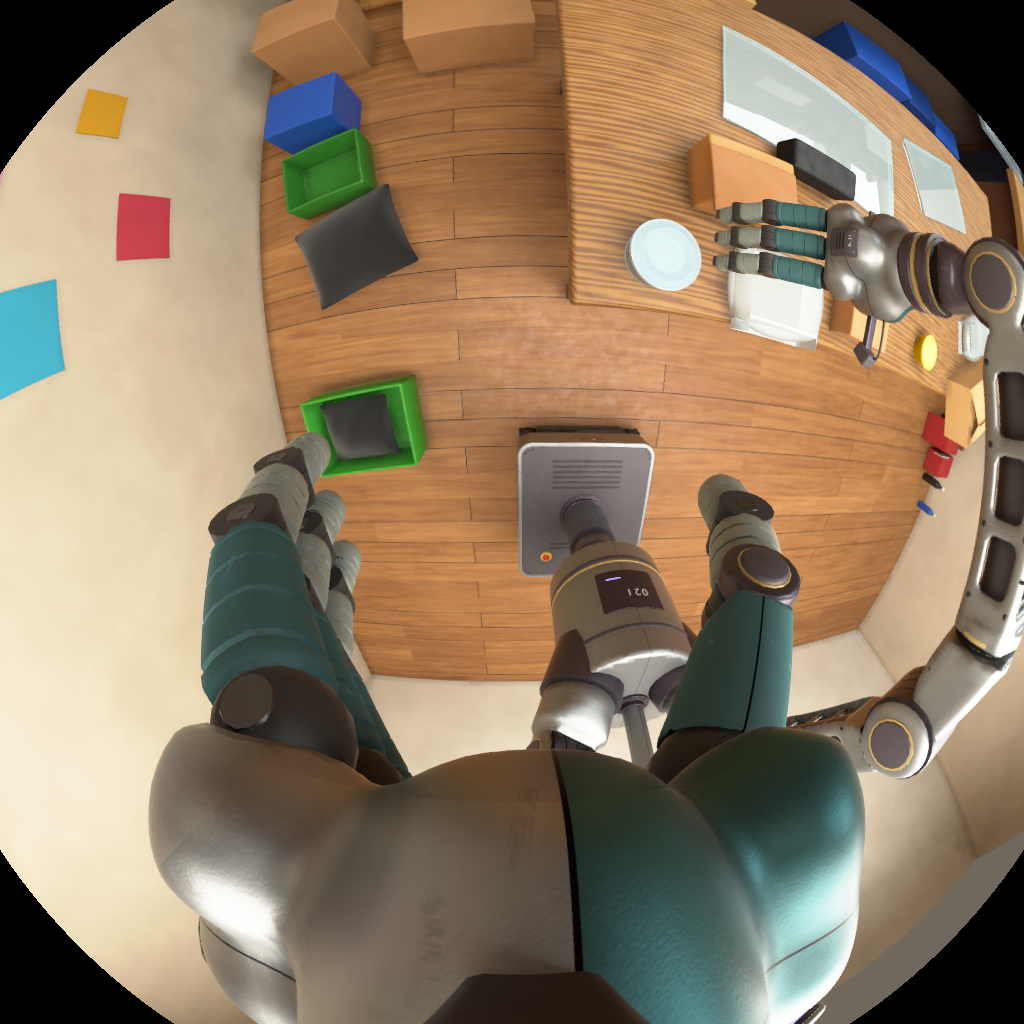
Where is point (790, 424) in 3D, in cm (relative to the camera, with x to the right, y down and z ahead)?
(146.2, -45.9, 152.1)

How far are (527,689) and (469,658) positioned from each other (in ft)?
1.63

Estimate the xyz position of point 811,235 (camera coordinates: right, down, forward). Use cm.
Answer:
(33.0, -30.5, 22.7)

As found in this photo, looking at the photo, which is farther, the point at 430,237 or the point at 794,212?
the point at 430,237

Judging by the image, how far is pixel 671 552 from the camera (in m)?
1.93

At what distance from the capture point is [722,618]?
0.10 meters

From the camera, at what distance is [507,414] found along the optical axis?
61.18 inches

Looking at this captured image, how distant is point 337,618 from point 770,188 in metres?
0.96

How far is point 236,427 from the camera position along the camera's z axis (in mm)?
1204

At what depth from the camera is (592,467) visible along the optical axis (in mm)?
1375

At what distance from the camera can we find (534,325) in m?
1.36

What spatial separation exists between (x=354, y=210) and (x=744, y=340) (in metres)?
1.73

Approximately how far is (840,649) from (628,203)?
3876 mm

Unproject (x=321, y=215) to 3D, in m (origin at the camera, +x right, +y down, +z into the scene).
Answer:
(-0.811, -1.262, 1.066)

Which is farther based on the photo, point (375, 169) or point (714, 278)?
point (375, 169)

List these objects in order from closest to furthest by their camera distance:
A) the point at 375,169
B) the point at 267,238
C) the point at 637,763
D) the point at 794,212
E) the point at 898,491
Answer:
the point at 794,212 → the point at 637,763 → the point at 375,169 → the point at 267,238 → the point at 898,491

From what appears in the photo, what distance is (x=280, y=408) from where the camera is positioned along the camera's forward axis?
4.959 ft

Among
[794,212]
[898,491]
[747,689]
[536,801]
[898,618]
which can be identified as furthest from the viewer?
[898,618]

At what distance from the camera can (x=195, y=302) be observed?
834 mm

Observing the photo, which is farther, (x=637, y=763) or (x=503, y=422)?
(x=503, y=422)

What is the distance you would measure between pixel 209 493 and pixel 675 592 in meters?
2.43

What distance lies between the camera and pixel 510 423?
5.166 feet

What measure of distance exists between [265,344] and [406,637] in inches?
75.89
